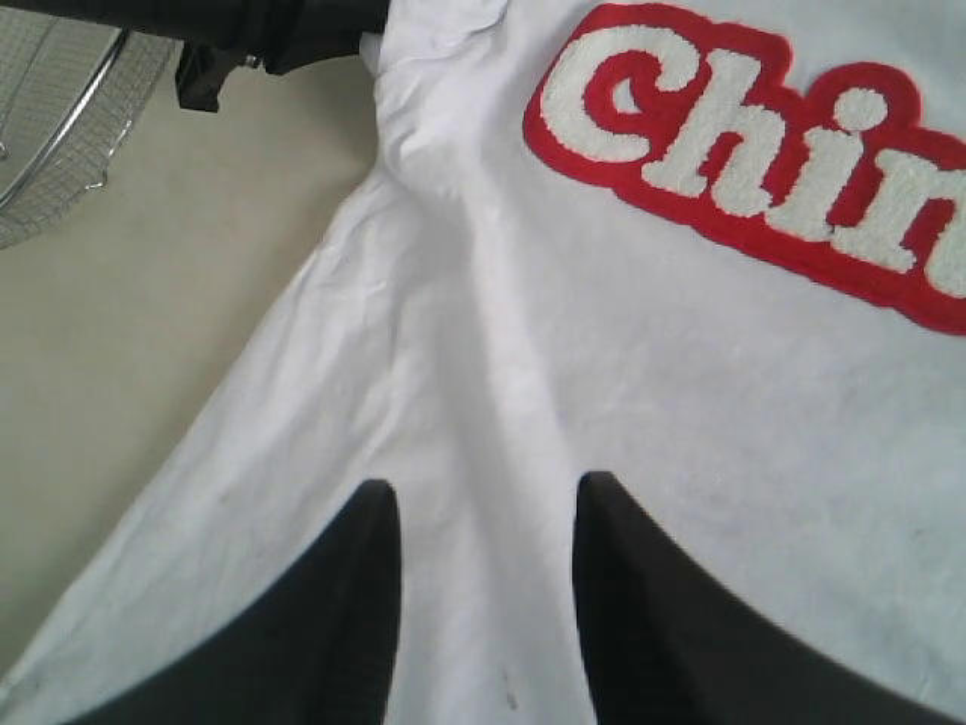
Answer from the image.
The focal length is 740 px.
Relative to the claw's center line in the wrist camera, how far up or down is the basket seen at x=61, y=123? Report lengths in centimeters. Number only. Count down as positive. -3
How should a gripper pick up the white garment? Pinch a fold of the fabric gently between the fingers and lift slowly so it doesn't slip or snag.
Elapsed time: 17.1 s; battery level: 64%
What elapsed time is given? 17.1 s
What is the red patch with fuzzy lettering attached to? The red patch is on the white fabric garment.
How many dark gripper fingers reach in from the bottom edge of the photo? Two dark gripper fingers reach in from the bottom edge.
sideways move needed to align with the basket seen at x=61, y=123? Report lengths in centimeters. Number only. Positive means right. -23
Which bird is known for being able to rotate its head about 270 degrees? The owl can rotate its head about 270 degrees.
